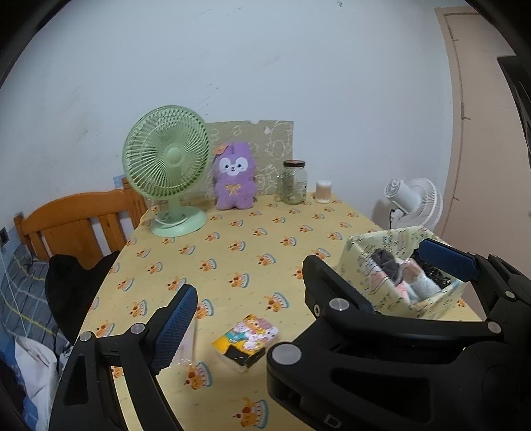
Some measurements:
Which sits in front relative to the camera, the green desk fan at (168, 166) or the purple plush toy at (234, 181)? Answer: the green desk fan
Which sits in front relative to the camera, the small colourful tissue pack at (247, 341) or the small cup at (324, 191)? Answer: the small colourful tissue pack
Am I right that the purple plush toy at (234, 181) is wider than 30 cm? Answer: no
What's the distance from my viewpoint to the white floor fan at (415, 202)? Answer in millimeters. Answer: ~689 mm
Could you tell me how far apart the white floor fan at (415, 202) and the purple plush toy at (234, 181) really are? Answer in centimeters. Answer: ~72.5 cm
